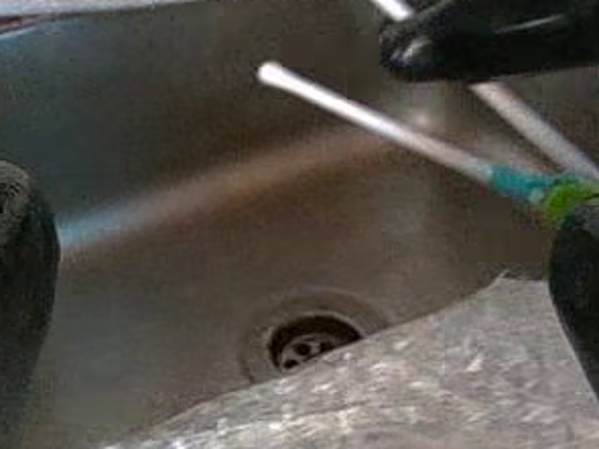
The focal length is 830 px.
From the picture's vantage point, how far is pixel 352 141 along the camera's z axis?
0.559 m

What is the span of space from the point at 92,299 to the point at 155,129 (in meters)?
0.107

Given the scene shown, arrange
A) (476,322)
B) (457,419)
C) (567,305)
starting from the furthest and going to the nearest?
(476,322)
(457,419)
(567,305)

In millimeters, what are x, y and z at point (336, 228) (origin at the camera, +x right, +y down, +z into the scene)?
(22, 2, 525)

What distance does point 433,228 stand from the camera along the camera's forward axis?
52.2 centimetres

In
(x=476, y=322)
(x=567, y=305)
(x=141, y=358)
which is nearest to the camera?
(x=567, y=305)

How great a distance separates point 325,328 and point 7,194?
383mm

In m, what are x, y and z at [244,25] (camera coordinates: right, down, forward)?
(-0.033, -0.116, 0.478)

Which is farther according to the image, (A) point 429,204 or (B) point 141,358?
(A) point 429,204

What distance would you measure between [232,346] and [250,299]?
36 millimetres

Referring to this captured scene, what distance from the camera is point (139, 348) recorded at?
0.450m

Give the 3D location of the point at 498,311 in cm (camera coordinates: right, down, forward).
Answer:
(4.1, 1.8, 17.3)

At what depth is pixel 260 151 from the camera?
534 millimetres

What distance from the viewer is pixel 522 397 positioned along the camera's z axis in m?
0.151

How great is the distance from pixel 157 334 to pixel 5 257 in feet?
1.257

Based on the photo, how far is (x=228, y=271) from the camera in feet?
1.627

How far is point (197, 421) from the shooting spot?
14.8 cm

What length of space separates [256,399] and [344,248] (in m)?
0.361

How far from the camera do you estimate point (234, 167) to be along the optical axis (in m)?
0.528

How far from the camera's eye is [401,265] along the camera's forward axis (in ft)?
1.653

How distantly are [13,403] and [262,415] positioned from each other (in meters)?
0.070

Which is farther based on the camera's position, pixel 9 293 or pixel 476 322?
pixel 476 322
